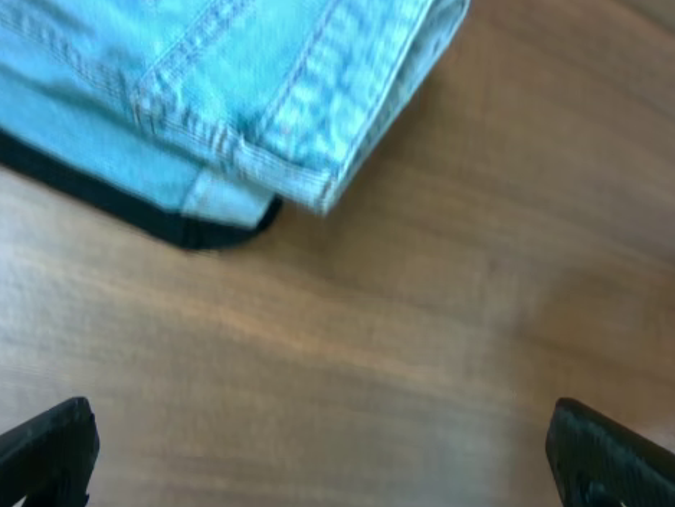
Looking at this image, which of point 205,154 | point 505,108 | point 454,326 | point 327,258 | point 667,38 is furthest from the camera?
point 667,38

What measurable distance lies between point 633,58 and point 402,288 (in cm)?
32.7

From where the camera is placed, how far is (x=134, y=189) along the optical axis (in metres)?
0.212

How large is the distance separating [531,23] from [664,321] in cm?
26.5

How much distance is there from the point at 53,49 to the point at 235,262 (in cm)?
13.1

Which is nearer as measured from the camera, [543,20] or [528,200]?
[528,200]

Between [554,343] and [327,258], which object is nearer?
[327,258]

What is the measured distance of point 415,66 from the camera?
0.243 metres

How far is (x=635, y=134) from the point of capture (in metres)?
0.408

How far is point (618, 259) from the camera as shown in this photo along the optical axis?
0.373 meters

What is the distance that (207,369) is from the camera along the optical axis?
0.249m

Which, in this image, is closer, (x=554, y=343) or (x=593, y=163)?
(x=554, y=343)

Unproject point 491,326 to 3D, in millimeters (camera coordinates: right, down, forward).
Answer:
(104, 49, 319)

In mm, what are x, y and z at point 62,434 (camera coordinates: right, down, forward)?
(-49, 32, 82)

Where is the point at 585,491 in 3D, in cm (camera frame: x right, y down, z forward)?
(4.4, 4.3, 8.4)

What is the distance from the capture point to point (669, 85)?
0.437 m

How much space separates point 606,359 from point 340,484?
0.731 feet

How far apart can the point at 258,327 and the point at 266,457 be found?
0.229 feet

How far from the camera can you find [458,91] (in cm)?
34.6

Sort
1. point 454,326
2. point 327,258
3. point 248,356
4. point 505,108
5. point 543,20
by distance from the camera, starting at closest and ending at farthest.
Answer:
1. point 248,356
2. point 327,258
3. point 454,326
4. point 505,108
5. point 543,20

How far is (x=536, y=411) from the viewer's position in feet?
1.045

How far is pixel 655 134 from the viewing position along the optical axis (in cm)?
41.7

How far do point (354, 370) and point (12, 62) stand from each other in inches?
9.04
